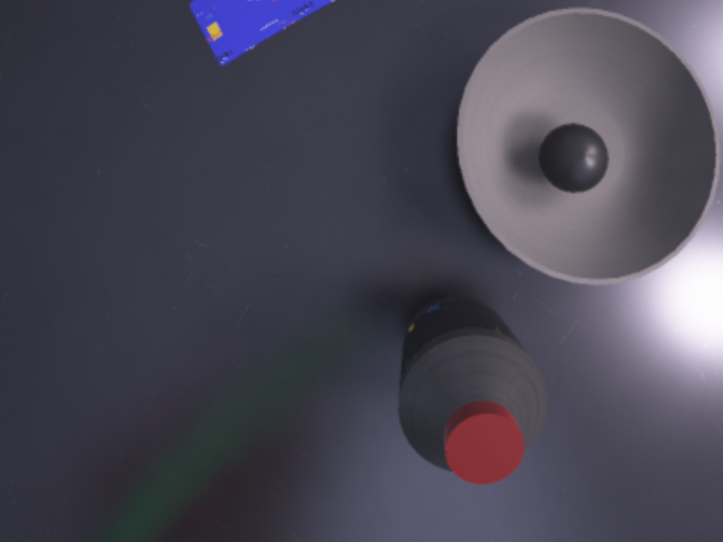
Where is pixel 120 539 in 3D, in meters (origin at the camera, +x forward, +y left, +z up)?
(0.369, 0.206, -0.215)

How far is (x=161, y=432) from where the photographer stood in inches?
13.74

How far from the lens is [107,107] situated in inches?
12.70

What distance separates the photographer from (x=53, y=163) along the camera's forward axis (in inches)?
13.05

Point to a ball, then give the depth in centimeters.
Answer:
[573, 158], 25.7 centimeters

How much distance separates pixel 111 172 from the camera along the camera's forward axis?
32.8 cm

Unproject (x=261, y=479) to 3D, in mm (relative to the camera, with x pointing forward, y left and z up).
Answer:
(346, 73, -144)

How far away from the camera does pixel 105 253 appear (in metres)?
0.34

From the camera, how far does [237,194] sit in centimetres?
32.1

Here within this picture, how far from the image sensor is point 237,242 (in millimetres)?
325

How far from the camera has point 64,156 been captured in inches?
12.99

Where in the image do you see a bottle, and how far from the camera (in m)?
(469, 391), 0.202 m

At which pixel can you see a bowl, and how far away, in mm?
(637,129), 286 mm

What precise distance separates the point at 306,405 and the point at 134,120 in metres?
0.22
